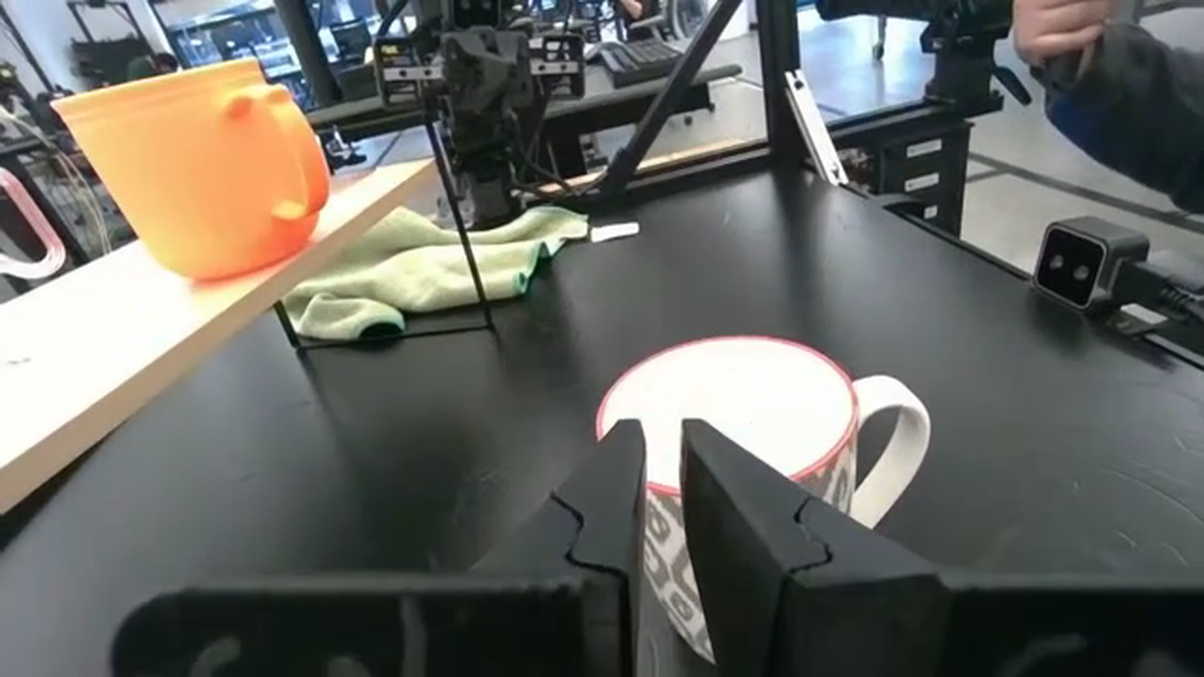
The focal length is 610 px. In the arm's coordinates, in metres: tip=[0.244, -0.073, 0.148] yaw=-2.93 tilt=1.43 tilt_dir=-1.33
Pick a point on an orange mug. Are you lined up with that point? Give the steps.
Orange mug: pixel (198, 141)
Going straight down, the gripper lands: below the picture
Gap right in the picture ≈ -0.184 m
Gap up in the picture ≈ 0.190 m
Picture right, in the arm's axes = (cos(yaw), sin(yaw)) = (cos(-2.93), sin(-2.93)) = (-0.978, -0.210)
Picture up, in the arm's axes = (-sin(yaw), cos(yaw)) = (0.210, -0.978)
Move = gap right * picture right + gap up * picture up = -0.184 * (-0.978, -0.210) + 0.190 * (0.210, -0.978) = (0.220, -0.147) m
Goal = tip + move = (0.244, -0.073) + (0.220, -0.147) = (0.464, -0.220) m
Distance to move = sqrt(0.220^2 + (-0.147)^2) = 0.265 m
Lined up (within 0.02 m)? 0.265 >= 0.02, so no
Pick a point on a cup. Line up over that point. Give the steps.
Cup: pixel (755, 384)
Going straight down, the gripper lands: below the picture
Gap right in the picture ≈ 0.030 m
Gap up in the picture ≈ 0.084 m
Picture right, in the arm's axes = (cos(yaw), sin(yaw)) = (cos(-2.93), sin(-2.93)) = (-0.978, -0.210)
Picture up, in the arm's axes = (-sin(yaw), cos(yaw)) = (0.210, -0.978)
Move = gap right * picture right + gap up * picture up = 0.030 * (-0.978, -0.210) + 0.084 * (0.210, -0.978) = (-0.012, -0.088) m
Goal = tip + move = (0.244, -0.073) + (-0.012, -0.088) = (0.232, -0.161) m
Distance to move = sqrt((-0.012)^2 + (-0.088)^2) = 0.089 m
Lined up already (within 0.02 m)? 0.089 >= 0.02, so no
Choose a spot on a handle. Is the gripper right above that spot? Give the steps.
Handle: pixel (885, 393)
Going straight down, the gripper lands: below the picture
Gap right in the picture ≈ 0.073 m
Gap up in the picture ≈ 0.083 m
Picture right, in the arm's axes = (cos(yaw), sin(yaw)) = (cos(-2.93), sin(-2.93)) = (-0.978, -0.210)
Picture up, in the arm's axes = (-sin(yaw), cos(yaw)) = (0.210, -0.978)
Move = gap right * picture right + gap up * picture up = 0.073 * (-0.978, -0.210) + 0.083 * (0.210, -0.978) = (-0.054, -0.097) m
Goal = tip + move = (0.244, -0.073) + (-0.054, -0.097) = (0.190, -0.170) m
Distance to move = sqrt((-0.054)^2 + (-0.097)^2) = 0.111 m
Lined up (within 0.02 m)? 0.111 >= 0.02, so no
